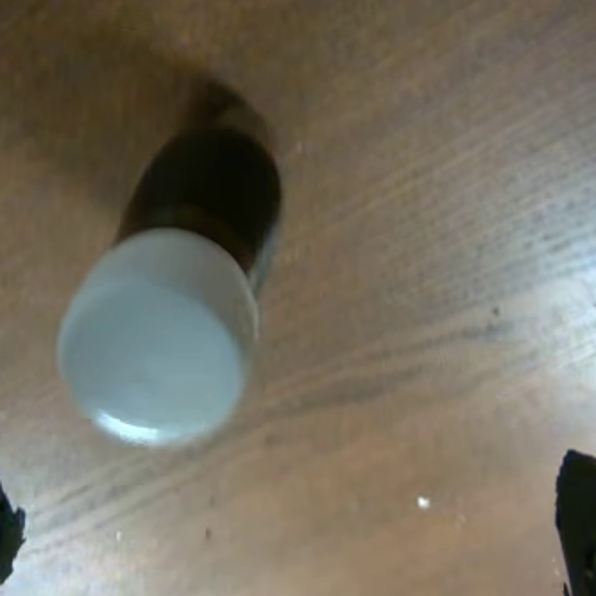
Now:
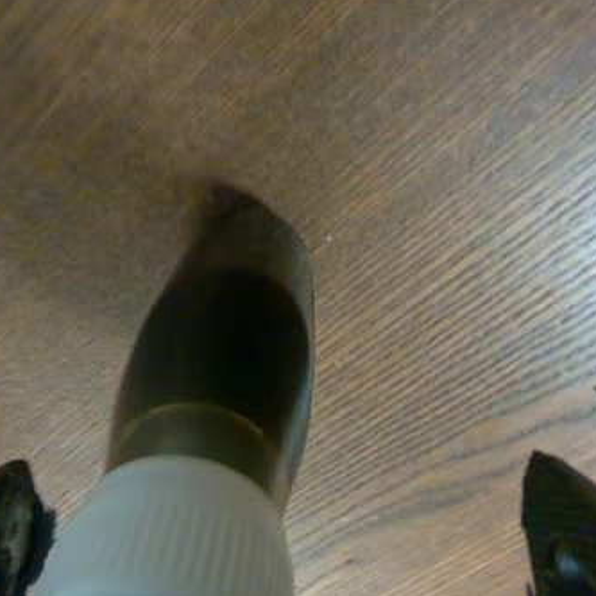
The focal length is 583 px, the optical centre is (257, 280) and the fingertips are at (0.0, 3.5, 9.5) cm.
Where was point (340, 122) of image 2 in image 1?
[326, 45]
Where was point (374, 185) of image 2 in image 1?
[345, 105]
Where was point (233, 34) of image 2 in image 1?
out of view
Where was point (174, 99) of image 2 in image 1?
out of view
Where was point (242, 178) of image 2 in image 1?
[234, 79]
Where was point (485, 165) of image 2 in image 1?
[437, 105]
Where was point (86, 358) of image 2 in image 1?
[70, 221]
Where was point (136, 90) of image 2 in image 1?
out of view
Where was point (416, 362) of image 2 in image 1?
[353, 267]
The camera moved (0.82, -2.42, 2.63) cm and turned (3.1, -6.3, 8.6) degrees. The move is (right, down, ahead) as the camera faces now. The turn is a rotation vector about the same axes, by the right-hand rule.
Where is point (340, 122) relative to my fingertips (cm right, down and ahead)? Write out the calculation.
Match in image 1: (326, 45)
Lens distortion: small
Without the rotation = (326, 45) rotated by (-3.1, 6.3, -8.6) degrees = (356, 65)
Shift in y = 65 - 122 = -57 px
Pixels from centre = 65 - 280 = -215 px
Depth = (focal length * move down - pixels from centre * move ahead) / shift = (583 * (-2.42) - (-215) * 2.63) / (-57) = (-1410.86 - (-565.45)) / (-57) = -845.41 / (-57) = 14.8 cm
Right of the camera = (x - centre x) * depth / focal length = (340 - 257) * 14.8 / 583 = 2.1 cm
Down from the camera = (y - centre y) * depth / focal length = (122 - 280) * 14.8 / 583 = -4.0 cm
Offset = (right, down, depth) - fingertips = (2.1, -4.0, 14.8) - (0.0, 3.5, 9.5) = (2.1, -7.5, 5.3) cm
Between the fingers? no
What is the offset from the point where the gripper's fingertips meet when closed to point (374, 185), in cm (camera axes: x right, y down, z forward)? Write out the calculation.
Match in image 1: (345, 105)
Lens distortion: small
Without the rotation = (345, 105) rotated by (-3.1, 6.3, -8.6) degrees = (385, 120)
Shift in y = 120 - 185 = -65 px
Pixels from centre = 120 - 280 = -160 px
Depth = (focal length * move down - pixels from centre * move ahead) / shift = (583 * (-2.42) - (-160) * 2.63) / (-65) = (-1410.86 - (-420.8)) / (-65) = -990.06 / (-65) = 15.2 cm
Right of the camera = (x - centre x) * depth / focal length = (374 - 257) * 15.2 / 583 = 3.1 cm
Down from the camera = (y - centre y) * depth / focal length = (185 - 280) * 15.2 / 583 = -2.5 cm
Offset = (right, down, depth) - fingertips = (3.1, -2.5, 15.2) - (0.0, 3.5, 9.5) = (3.1, -6.0, 5.7) cm
Between the fingers? no
